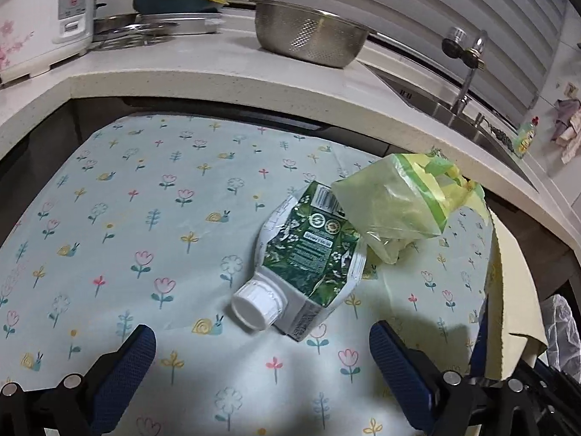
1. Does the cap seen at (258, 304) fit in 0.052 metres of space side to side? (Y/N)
Y
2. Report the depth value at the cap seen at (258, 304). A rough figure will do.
Its depth is about 14 centimetres.
